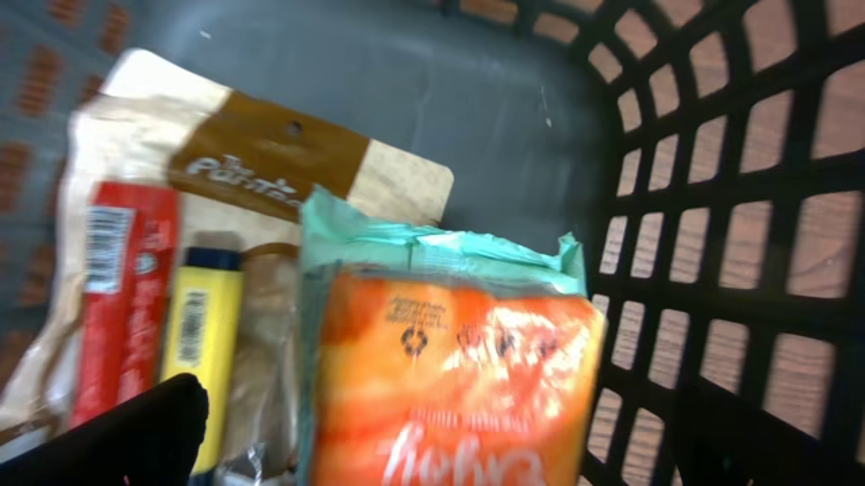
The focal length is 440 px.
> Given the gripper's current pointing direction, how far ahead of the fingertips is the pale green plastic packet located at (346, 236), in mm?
29 millimeters
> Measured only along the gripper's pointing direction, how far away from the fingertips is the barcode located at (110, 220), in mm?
82 millimeters
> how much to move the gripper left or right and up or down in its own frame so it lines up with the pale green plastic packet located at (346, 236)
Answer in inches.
0.8 inches to the left; 1.0 inches up
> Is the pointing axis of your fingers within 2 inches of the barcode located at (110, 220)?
no
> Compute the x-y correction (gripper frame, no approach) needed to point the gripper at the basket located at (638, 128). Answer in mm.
92 millimeters to the right; 33 millimeters up
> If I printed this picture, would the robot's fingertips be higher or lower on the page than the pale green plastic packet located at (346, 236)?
lower
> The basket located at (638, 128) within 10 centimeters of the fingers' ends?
no
